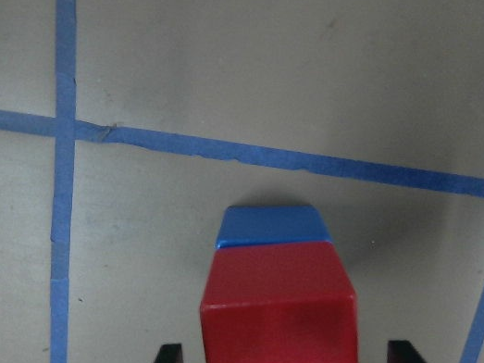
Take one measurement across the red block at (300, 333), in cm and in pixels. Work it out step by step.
Physical span: about 5.0 cm
Edges: (204, 339), (356, 330)
Span in the image = sqrt((356 - 204)^2 + (339 - 330)^2) = 152 px
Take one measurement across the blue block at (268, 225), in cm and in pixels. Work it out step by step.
Physical span: about 4.7 cm
Edges: (220, 228), (322, 222)
Span in the image = sqrt((322 - 220)^2 + (228 - 222)^2) = 102 px
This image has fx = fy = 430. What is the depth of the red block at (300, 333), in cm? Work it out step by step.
Depth = focal length * physical span / span in the image = 430 * 5.0 / 152 = 14.1 cm
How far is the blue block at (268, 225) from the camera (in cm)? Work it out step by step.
Depth = focal length * physical span / span in the image = 430 * 4.7 / 102 = 19.8 cm
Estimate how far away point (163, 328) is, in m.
0.25
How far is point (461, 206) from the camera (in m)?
0.22
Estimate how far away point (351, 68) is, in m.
0.21
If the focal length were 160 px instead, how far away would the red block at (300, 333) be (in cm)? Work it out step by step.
Depth = focal length * physical span / span in the image = 160 * 5.0 / 152 = 5.3 cm
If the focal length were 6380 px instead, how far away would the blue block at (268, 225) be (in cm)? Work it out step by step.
Depth = focal length * physical span / span in the image = 6380 * 4.7 / 102 = 294.0 cm
